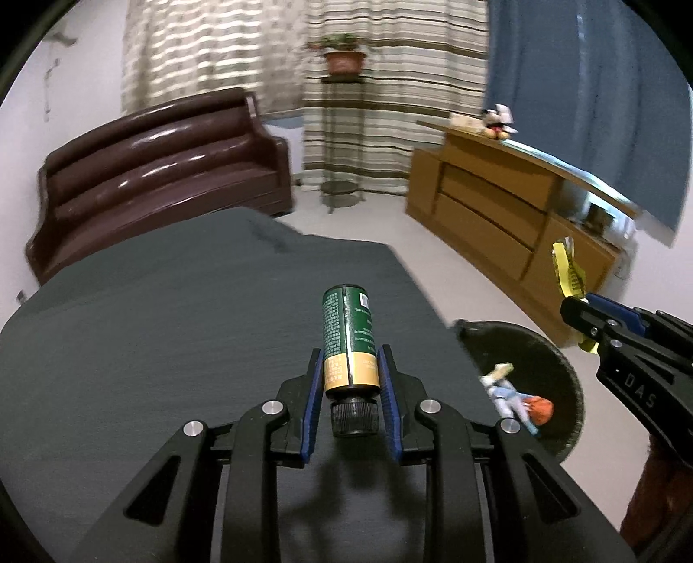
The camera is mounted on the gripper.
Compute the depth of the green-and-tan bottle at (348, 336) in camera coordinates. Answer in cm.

11.4

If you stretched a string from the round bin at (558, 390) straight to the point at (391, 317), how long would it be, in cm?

32.3

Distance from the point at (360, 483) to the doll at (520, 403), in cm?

33.5

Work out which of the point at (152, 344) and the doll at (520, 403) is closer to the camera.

point at (152, 344)

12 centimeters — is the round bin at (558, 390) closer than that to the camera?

no

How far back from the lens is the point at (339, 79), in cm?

125.6

